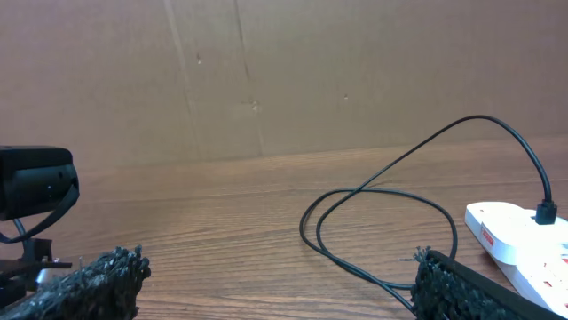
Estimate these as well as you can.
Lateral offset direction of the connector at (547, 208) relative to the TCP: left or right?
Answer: Right.
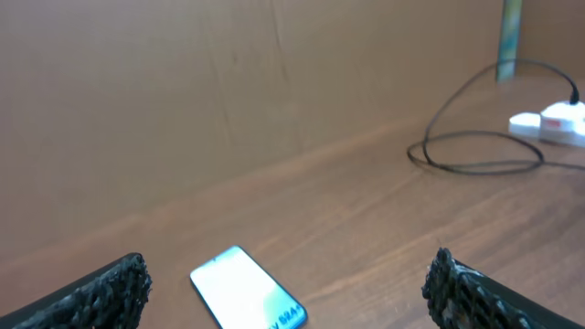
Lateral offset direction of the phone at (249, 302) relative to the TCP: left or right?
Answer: Left.
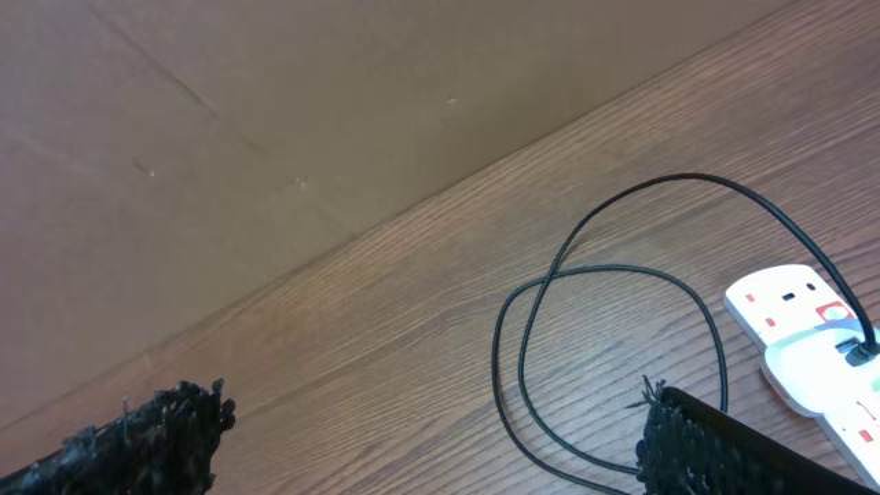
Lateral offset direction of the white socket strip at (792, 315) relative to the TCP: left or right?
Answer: Right.
